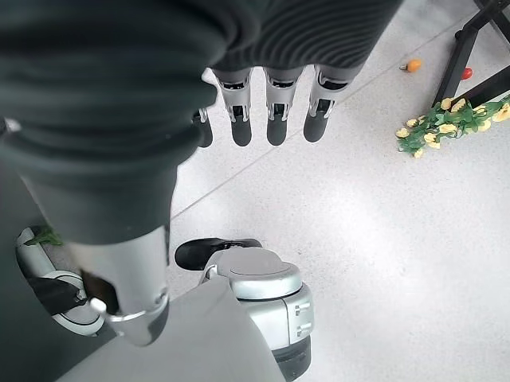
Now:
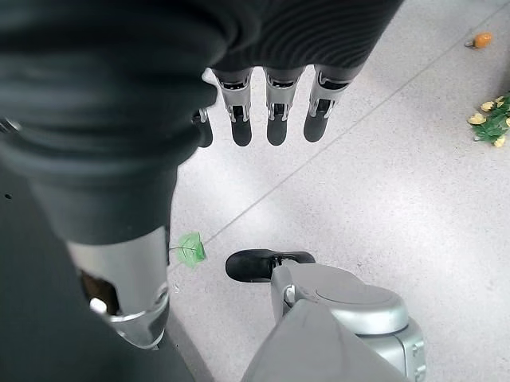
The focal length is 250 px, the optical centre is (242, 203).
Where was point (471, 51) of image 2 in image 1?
[404, 74]
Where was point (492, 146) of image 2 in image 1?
[412, 156]
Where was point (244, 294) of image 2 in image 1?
[194, 280]
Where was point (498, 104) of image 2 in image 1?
[420, 122]
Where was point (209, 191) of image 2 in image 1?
hidden
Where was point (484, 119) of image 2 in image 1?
[407, 133]
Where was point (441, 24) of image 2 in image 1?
[382, 46]
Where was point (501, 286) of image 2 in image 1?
[411, 274]
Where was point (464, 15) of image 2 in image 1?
[401, 40]
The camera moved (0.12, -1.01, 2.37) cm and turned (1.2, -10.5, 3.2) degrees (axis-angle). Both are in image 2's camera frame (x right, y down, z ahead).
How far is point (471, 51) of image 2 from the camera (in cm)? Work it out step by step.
In image 1: (404, 74)
Lens distortion: small
Without the rotation = (404, 74) rotated by (-1.2, 10.5, -3.2) degrees = (467, 50)
Shift in x = 467 − 471 = -4 px, too small to triangulate
Estimated depth ≈ 55.5 cm
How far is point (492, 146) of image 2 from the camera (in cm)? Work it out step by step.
In image 1: (412, 156)
Lens distortion: small
Without the rotation = (412, 156) rotated by (-1.2, 10.5, -3.2) degrees = (485, 142)
Shift in x = 485 − 492 = -7 px, too small to triangulate
Estimated depth ≈ 52.0 cm
